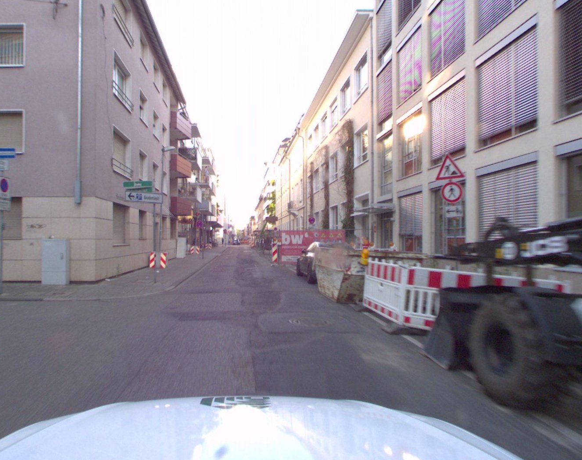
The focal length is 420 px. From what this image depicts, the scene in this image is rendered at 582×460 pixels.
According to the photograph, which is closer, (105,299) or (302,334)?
(302,334)

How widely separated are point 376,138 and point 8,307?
1837 centimetres

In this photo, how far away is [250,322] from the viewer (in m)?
7.45

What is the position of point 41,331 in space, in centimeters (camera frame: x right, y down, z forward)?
(-408, 163, 640)

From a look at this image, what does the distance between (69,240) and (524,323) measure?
12493mm

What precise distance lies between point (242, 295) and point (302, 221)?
125ft

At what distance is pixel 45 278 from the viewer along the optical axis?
1215 cm

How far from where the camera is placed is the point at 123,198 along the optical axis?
1593 centimetres

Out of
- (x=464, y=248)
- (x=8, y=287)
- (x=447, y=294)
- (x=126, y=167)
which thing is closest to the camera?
(x=447, y=294)

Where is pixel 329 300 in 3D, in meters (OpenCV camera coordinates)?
(0.85, 1.68, 10.45)

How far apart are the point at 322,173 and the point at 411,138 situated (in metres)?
18.9

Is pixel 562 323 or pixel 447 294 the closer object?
pixel 562 323

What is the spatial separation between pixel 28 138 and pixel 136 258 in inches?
364

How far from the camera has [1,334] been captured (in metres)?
6.09

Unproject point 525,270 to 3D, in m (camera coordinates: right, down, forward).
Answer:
(2.85, 0.49, 5.76)

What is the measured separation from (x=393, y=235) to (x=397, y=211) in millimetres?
1134

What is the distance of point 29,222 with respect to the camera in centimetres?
1224

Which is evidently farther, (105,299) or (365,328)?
(105,299)

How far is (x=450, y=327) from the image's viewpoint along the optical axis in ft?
16.8

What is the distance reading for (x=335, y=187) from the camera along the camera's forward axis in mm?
32139

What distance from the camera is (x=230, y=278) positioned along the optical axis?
52.6 ft

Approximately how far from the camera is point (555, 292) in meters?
4.10

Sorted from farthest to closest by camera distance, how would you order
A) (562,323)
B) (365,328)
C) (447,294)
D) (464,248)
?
(365,328)
(464,248)
(447,294)
(562,323)
